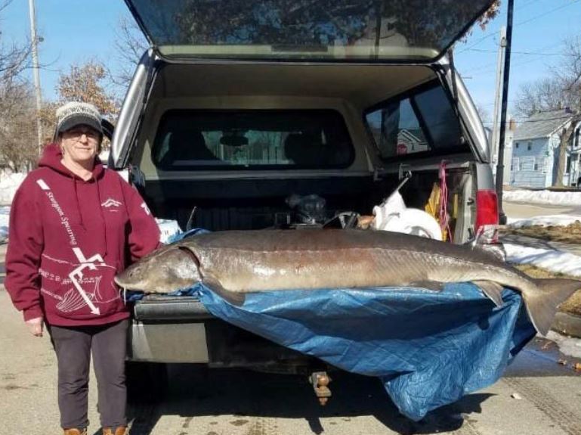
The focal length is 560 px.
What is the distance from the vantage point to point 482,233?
129 inches

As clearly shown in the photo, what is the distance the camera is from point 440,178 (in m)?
3.88

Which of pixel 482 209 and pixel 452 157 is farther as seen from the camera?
pixel 452 157

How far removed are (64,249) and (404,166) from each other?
287 centimetres

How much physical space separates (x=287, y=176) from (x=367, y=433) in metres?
2.59

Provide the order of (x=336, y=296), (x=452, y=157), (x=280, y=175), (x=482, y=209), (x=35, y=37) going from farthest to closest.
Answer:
(x=35, y=37) > (x=280, y=175) > (x=452, y=157) > (x=482, y=209) > (x=336, y=296)

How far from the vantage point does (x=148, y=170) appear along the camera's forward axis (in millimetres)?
4996

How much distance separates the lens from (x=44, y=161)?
2.70 metres

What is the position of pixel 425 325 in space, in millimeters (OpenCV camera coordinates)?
(695, 555, 2897)

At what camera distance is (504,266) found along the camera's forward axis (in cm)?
287

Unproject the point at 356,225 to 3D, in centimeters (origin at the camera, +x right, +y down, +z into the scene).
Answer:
(48, 6, 408)

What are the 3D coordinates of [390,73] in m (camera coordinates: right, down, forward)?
(0.77, -1.10, 4.31)

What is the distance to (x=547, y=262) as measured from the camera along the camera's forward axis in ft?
25.9

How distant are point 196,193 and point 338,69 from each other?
5.69ft

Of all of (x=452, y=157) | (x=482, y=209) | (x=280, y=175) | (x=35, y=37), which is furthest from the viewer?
(x=35, y=37)

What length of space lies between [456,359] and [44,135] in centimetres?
2554

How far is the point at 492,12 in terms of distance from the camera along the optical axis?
763cm

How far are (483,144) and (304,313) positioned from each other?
167 cm

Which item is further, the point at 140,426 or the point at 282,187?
the point at 282,187

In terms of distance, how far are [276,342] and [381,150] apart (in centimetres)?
304

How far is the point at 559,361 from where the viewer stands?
15.5ft

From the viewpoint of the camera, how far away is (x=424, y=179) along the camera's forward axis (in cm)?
428

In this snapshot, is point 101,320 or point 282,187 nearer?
point 101,320
